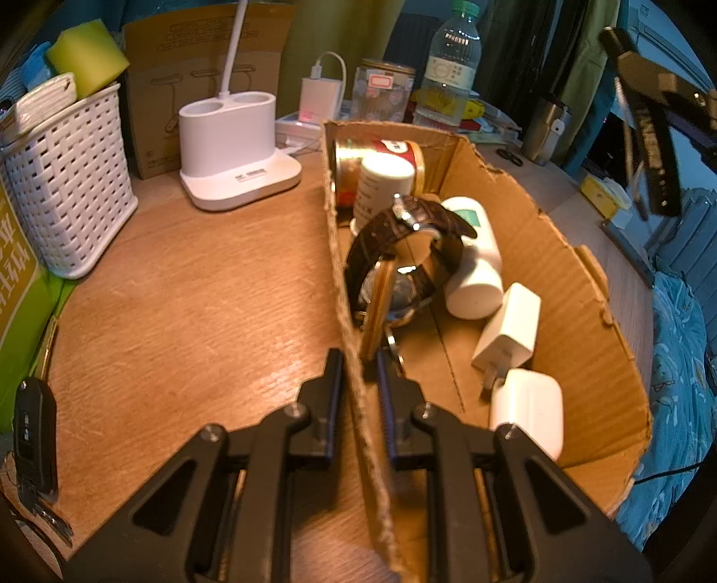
The real-world distance between the wooden tabletop @ (202, 292) and the white plug adapter @ (509, 332) is approximately 166 millimetres.
The distance from the camera to the white plug adapter @ (509, 332) is 115 millimetres.
From the viewpoint of this photo, the white pill bottle @ (381, 184) is 139 millimetres away.
The estimated distance from the white earbud case @ (533, 408) to the shallow brown cardboard box @ (578, 287) is 68 millimetres.
The offset in depth of the wooden tabletop @ (202, 292) relative to the white earbud case @ (533, 408) is 42 millimetres.
